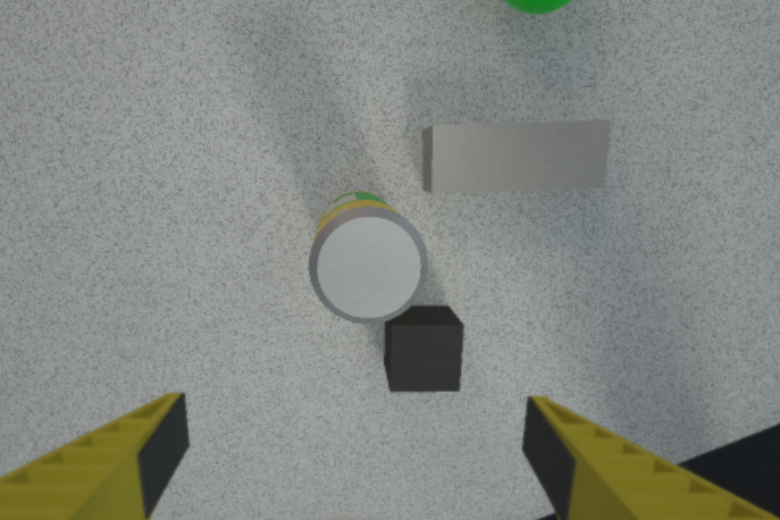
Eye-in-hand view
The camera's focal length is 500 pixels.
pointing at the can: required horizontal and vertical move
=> Right 0.5 cm, up 1.8 cm.
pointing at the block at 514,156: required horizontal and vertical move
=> Right 9.5 cm, up 6.0 cm.
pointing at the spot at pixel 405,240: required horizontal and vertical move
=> Right 2.1 cm, up 2.6 cm.
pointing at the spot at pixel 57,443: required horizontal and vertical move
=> Left 22.7 cm, down 15.2 cm.
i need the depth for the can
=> Approx. 21.7 cm.
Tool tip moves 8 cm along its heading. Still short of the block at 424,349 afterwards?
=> Yes.
